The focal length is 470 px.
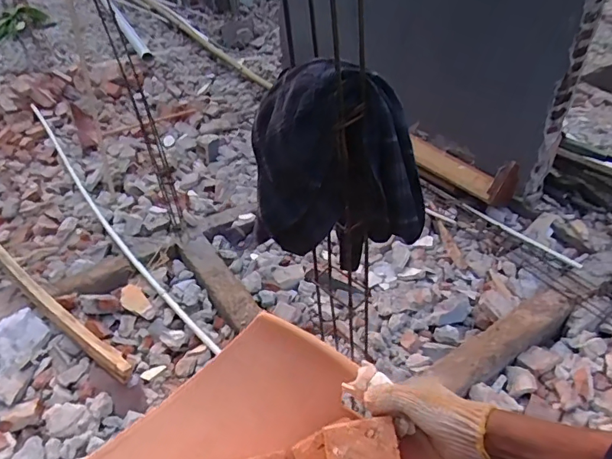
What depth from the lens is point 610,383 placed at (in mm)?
1445

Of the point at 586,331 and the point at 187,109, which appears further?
the point at 187,109

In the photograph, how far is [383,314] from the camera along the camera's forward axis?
5.783 feet

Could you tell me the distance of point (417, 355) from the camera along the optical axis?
5.235 ft

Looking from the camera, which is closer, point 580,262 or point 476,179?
point 580,262

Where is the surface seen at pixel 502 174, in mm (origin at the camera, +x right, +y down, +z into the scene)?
(803, -223, 1897)

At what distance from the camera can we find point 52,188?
7.507 feet

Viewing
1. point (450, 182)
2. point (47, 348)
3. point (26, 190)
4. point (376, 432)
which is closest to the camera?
point (376, 432)

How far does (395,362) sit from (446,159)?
99.2cm

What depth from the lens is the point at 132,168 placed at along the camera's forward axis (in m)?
2.38

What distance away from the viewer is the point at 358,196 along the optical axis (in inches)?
26.24

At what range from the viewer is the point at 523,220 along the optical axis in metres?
1.95

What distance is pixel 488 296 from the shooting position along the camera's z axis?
5.675 feet

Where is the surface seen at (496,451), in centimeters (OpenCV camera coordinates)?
(18.7, 21.6, 45.5)

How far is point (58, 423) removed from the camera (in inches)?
57.89

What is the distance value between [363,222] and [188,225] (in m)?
1.49

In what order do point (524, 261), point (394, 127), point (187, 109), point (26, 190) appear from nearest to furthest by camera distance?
point (394, 127) < point (524, 261) < point (26, 190) < point (187, 109)

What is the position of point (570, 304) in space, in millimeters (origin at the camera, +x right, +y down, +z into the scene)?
(929, 262, 1625)

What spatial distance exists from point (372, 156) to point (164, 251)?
1519 mm

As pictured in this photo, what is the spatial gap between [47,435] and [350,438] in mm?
1318

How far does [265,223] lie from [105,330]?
4.237 ft

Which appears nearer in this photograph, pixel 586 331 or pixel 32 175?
pixel 586 331

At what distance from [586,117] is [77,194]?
2.54 meters
